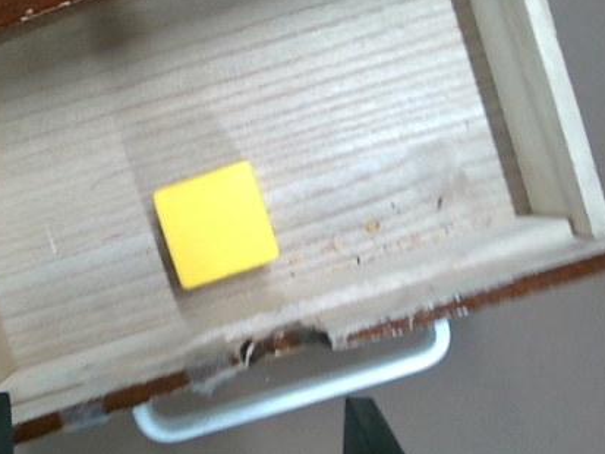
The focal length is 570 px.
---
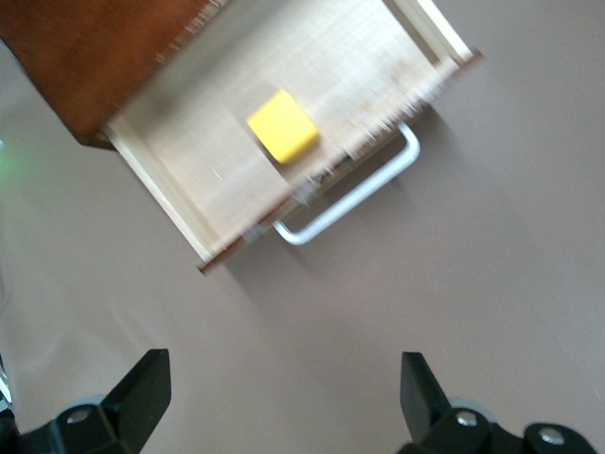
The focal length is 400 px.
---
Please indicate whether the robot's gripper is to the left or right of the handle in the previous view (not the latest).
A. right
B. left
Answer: A. right
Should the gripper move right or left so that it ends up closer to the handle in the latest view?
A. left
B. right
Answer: B. right
